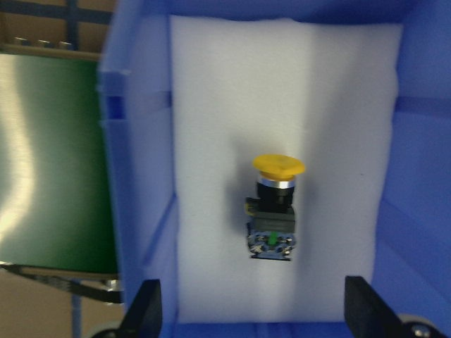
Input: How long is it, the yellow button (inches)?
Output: 1.6
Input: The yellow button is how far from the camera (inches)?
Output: 10.4
